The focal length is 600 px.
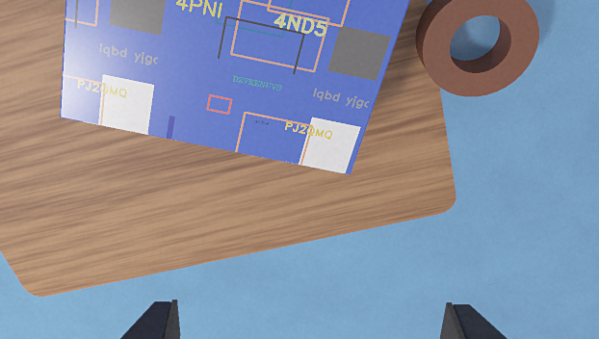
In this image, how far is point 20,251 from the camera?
41.1 cm

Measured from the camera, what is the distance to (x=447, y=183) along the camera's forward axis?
0.39 meters

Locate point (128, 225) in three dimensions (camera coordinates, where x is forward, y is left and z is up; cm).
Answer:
(40.1, 11.6, -3.8)

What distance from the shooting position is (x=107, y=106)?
0.29m

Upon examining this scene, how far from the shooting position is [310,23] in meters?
0.27

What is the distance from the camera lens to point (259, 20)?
0.27 meters

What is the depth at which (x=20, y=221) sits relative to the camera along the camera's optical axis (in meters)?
0.40

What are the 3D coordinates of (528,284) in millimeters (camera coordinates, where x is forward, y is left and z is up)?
(439, -161, -81)

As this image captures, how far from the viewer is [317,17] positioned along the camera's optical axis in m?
0.27

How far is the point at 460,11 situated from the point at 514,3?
2.7 centimetres

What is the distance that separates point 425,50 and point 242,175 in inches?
5.42

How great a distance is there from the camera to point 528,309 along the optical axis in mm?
451
